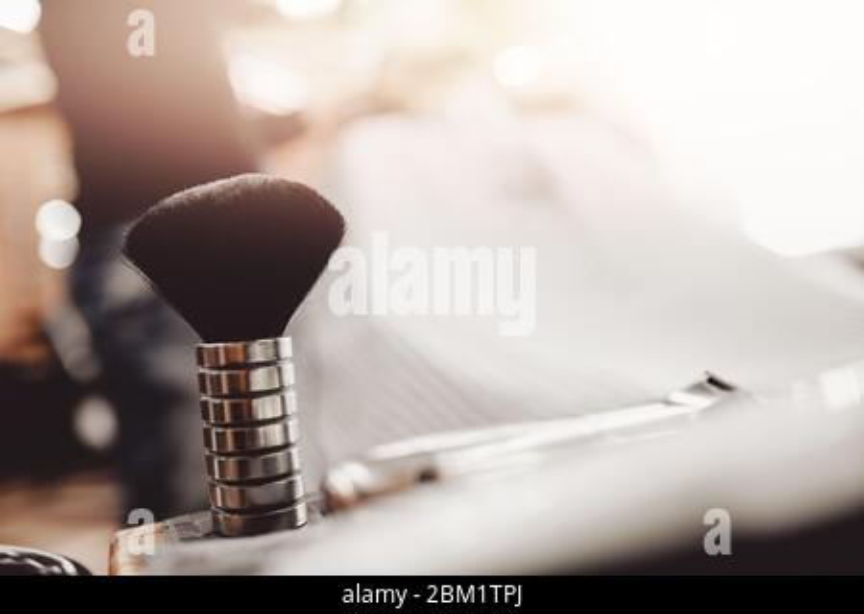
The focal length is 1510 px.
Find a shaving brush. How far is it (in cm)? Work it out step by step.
Position in the image: (242, 329)
Edges: (231, 179), (258, 532)
Size in pixels = sqrt((258 - 231)^2 + (532 - 179)^2) = 354 px
Actual size ≈ 14.8 cm
Distance = focal length * actual size / size in pixels = 1510 * 14.8 / 354 = 63.1 cm
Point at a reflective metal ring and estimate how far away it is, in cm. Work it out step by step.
Position in the image: (250, 436)
Edges: (204, 442), (298, 432)
Size in pixels = sqrt((298 - 204)^2 + (442 - 432)^2) = 95 px
Actual size ≈ 3.9 cm
Distance = focal length * actual size / size in pixels = 1510 * 3.9 / 95 = 62.0 cm
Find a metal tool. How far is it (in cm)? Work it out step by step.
Position in the image: (511, 446)
Edges: (323, 488), (734, 392)
Size in pixels = sqrt((734 - 323)^2 + (488 - 392)^2) = 422 px
Actual size ≈ 17.6 cm
Distance = focal length * actual size / size in pixels = 1510 * 17.6 / 422 = 63.0 cm
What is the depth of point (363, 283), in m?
0.777
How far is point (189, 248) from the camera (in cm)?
63.2
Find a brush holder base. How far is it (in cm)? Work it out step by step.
Position in the image: (252, 436)
Edges: (242, 342), (260, 532)
Size in pixels = sqrt((260 - 242)^2 + (532 - 342)^2) = 191 px
Actual size ≈ 7.8 cm
Distance = focal length * actual size / size in pixels = 1510 * 7.8 / 191 = 61.7 cm
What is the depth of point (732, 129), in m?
0.780
